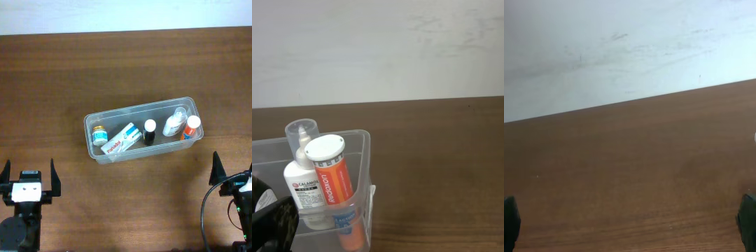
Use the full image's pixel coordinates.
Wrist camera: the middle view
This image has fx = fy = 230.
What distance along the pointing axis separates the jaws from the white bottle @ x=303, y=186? Around 11.8 cm to go.
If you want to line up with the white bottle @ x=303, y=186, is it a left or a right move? Left, no doubt.
